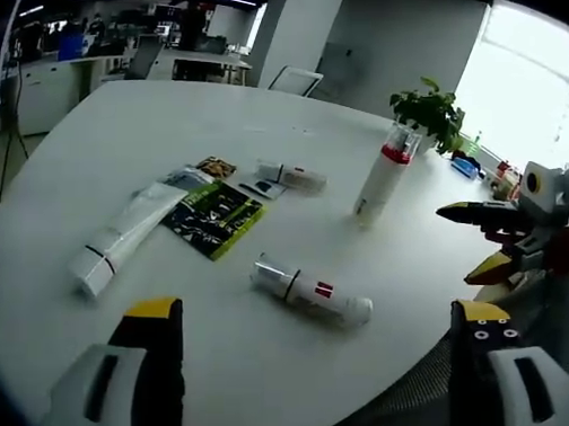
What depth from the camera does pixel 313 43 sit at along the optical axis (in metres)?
2.433

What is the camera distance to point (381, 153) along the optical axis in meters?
0.307

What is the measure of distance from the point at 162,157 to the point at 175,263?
0.231m

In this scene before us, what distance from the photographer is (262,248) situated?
11.03 inches

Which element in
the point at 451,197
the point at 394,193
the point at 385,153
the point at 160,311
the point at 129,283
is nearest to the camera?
the point at 160,311

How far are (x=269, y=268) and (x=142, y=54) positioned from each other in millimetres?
2200

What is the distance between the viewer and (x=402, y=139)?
0.922 feet

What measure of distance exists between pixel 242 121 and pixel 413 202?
1.603 ft

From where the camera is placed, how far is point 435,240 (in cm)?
38.3

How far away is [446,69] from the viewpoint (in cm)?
179.8

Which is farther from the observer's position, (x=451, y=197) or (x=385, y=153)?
(x=451, y=197)

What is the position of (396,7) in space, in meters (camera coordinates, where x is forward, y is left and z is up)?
(2.047, -1.417, 2.811)

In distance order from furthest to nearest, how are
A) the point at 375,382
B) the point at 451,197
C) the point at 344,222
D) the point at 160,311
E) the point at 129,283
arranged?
the point at 451,197, the point at 344,222, the point at 129,283, the point at 375,382, the point at 160,311

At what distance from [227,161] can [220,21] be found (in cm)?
623.4

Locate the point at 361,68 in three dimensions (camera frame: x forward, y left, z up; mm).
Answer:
(2749, -1026, 2027)

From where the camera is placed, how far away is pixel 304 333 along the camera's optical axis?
0.671 ft

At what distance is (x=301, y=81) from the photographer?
4.201 feet

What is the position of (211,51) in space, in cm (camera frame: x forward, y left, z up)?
(288.7, 120.4, 239.8)

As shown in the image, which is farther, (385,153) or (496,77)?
(496,77)

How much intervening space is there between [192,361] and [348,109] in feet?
4.514

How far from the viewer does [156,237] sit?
24.6 cm

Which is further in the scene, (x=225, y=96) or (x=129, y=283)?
(x=225, y=96)

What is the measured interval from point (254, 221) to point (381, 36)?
3.424m
